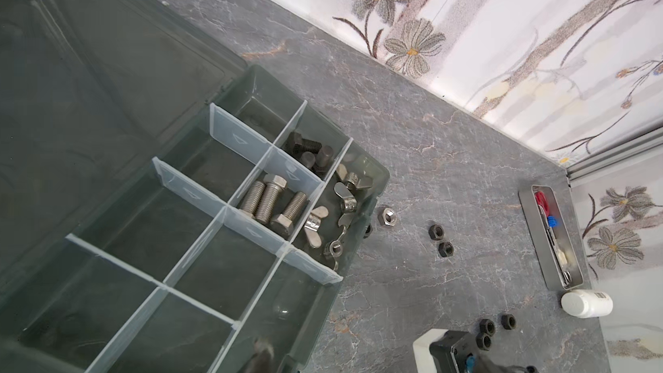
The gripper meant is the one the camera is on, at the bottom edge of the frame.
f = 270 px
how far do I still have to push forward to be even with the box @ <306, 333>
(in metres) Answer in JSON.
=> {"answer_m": 0.133}
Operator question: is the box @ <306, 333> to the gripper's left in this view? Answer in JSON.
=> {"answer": true}
